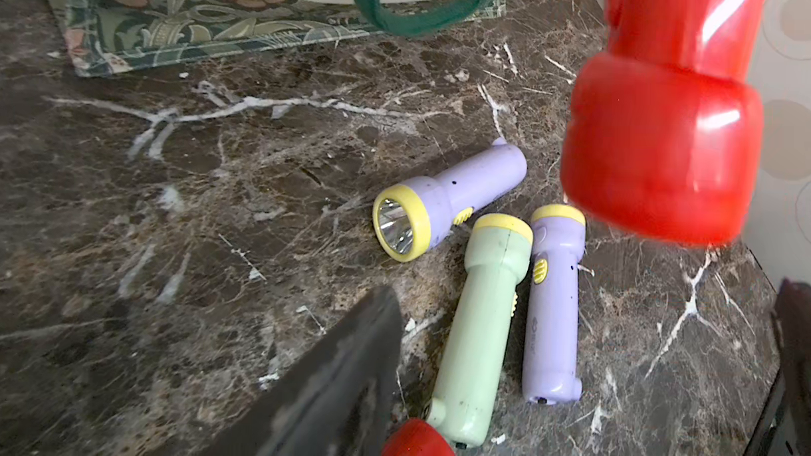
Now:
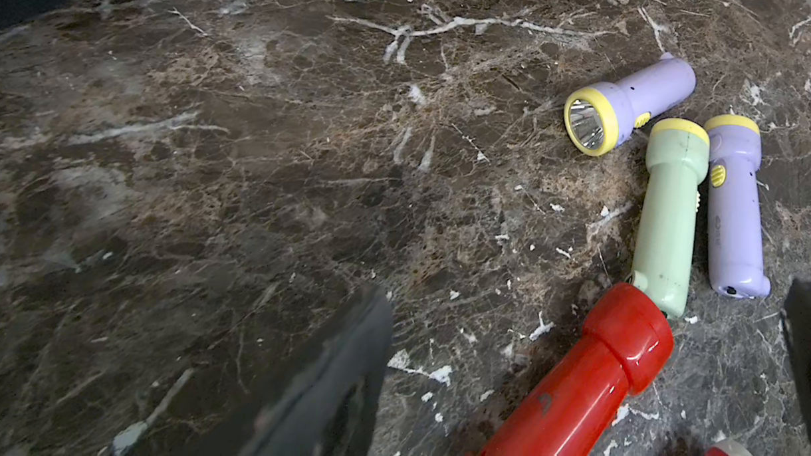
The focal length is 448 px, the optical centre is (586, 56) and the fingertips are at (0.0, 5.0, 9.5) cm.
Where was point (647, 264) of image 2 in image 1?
[447, 390]
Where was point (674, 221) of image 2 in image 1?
[483, 333]
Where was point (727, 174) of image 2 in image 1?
[548, 270]
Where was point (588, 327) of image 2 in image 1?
out of view
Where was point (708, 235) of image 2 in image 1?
[525, 338]
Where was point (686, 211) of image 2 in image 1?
[498, 320]
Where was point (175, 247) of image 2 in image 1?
out of view
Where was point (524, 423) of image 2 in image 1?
out of view
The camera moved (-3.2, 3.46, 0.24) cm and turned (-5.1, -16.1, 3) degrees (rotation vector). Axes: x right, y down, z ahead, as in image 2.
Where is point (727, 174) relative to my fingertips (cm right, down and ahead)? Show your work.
In image 1: (548, 270)
Lens distortion: small, but non-square pixels can throw off triangulation
Estimated depth ≈ 33.7 cm
Right of the camera ≈ 10.6 cm
Down from the camera ≈ 8.3 cm
From the fingertips = (right, down, depth) - fingertips = (10.6, 8.3, 33.7) - (0.0, 5.0, 9.5) = (10.6, 3.3, 24.2) cm
Between the fingers? no
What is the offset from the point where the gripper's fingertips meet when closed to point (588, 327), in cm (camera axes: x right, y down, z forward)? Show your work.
In image 1: out of view, so can't triangulate
Estimated depth ≈ 24.2 cm
Right of the camera ≈ 0.1 cm
Down from the camera ≈ 13.7 cm
From the fingertips = (right, down, depth) - fingertips = (0.1, 13.7, 24.2) - (0.0, 5.0, 9.5) = (0.1, 8.7, 14.7) cm
Between the fingers? no
